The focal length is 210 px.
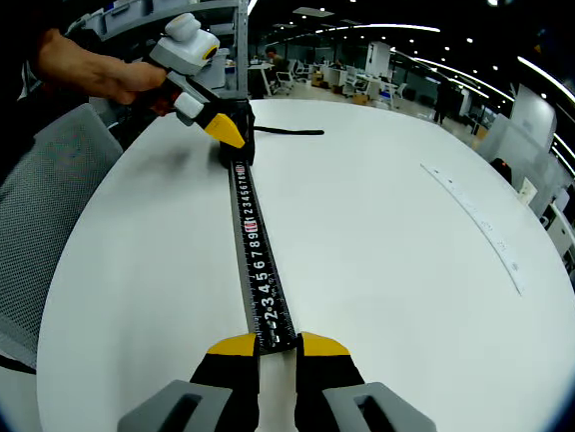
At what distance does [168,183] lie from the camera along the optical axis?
246mm

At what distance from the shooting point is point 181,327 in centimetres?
12.2

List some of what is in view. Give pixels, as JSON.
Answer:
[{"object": "mesh chair", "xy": [17, 235]}]

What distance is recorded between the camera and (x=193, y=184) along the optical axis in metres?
0.245

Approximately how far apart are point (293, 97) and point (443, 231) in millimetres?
4143

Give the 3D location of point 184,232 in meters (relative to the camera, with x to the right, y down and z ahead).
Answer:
(-0.100, 0.015, 0.187)

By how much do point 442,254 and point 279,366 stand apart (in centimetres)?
20.4

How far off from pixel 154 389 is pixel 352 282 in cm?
17.4

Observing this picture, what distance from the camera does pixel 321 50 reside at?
4.440 meters

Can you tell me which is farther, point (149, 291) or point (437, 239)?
point (437, 239)

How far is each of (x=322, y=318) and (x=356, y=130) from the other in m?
0.410

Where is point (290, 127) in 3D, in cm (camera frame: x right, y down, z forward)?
(0.8, -17.9, 40.2)

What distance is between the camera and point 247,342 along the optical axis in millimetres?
85

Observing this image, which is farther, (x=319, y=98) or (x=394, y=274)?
(x=319, y=98)

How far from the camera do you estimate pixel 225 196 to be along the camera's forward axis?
0.752ft

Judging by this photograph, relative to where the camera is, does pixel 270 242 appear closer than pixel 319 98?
Yes

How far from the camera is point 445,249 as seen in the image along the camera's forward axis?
194mm

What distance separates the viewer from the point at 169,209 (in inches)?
8.25
